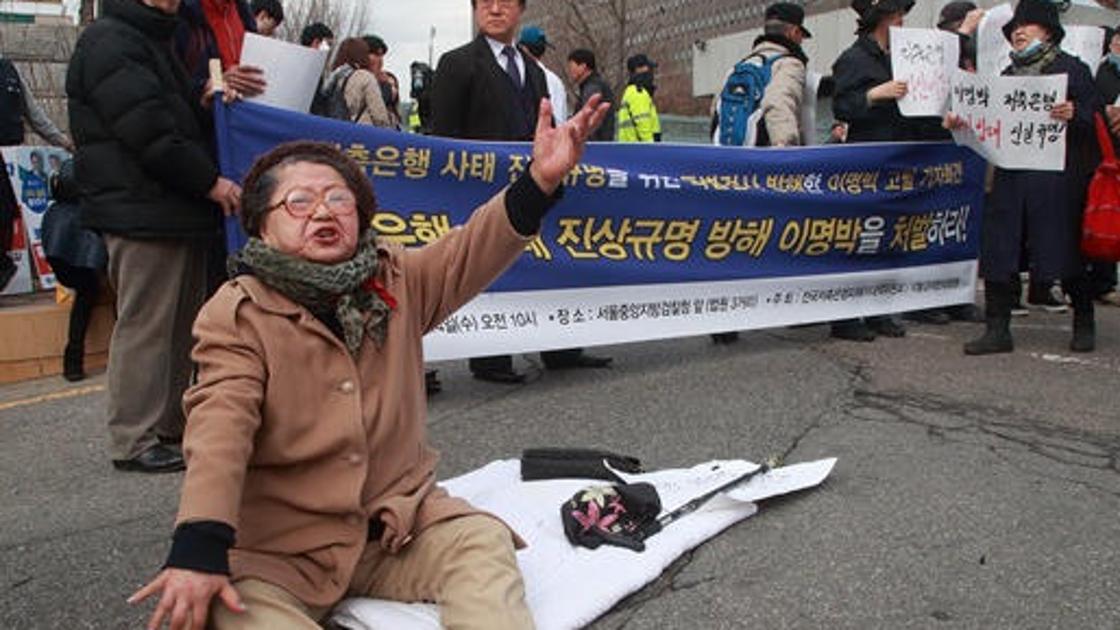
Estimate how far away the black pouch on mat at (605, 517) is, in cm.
313.5
